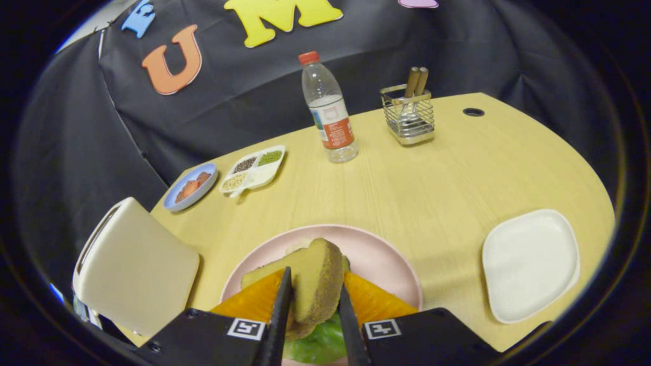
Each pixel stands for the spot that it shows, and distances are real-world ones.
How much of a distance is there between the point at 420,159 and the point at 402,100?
0.405ft

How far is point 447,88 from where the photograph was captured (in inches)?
23.60

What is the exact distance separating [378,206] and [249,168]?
0.33m

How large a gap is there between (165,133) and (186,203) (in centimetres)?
54.5

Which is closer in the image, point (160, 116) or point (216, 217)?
point (216, 217)

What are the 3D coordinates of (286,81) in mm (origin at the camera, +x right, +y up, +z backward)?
(-135, 402, -618)

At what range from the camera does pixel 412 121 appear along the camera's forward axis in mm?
343

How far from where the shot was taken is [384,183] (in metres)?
0.31

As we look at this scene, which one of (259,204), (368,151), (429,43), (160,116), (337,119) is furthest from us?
(160,116)

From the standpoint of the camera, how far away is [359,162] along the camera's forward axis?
1.251 feet

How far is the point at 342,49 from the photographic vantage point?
0.54 meters

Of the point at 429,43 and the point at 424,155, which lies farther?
the point at 429,43

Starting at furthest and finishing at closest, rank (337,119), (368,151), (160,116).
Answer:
(160,116) → (368,151) → (337,119)

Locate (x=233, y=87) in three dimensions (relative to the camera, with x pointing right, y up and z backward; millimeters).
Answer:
(-332, 400, -614)

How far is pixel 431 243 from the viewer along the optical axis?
202mm

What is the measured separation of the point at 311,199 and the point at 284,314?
0.840 ft

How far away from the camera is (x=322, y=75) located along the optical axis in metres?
0.28

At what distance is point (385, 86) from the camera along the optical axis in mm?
624

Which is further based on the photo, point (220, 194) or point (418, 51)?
point (418, 51)

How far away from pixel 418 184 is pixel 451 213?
0.08m

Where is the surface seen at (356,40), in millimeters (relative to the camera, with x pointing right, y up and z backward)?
(108, 547, -514)

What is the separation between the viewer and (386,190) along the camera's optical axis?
29.8 centimetres

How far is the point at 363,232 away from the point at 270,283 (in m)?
0.12
